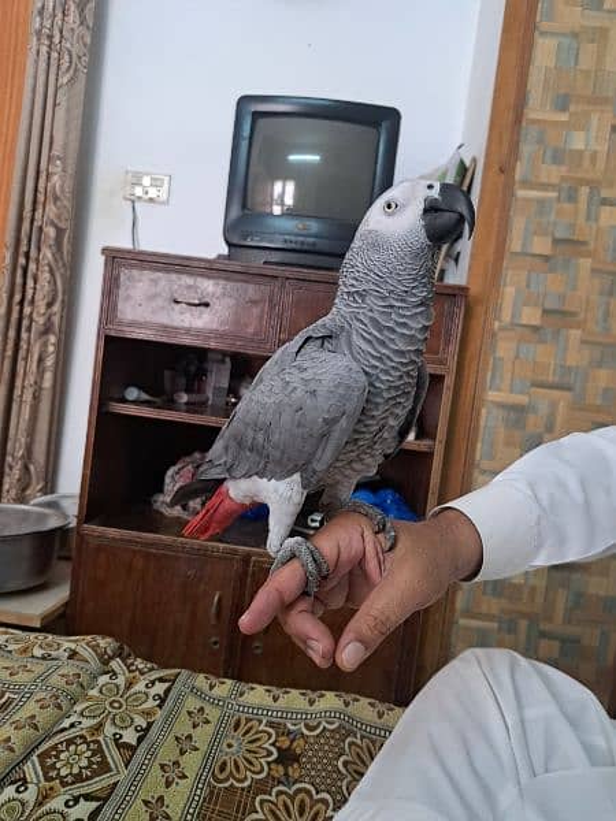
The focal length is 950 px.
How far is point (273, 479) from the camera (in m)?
0.72
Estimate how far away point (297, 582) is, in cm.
62.1
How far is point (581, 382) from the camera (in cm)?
100.5
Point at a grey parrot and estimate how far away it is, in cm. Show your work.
Pixel: (336, 381)
Endpoints: (208, 537), (451, 188)
Apparent span = √((451 − 208)² + (537 − 188)²) = 425 px
Actual span ≈ 31.0 cm
Distance from the camera = focal length × actual span ÷ apparent span = 950 × 31.0 ÷ 425 = 69.3 cm
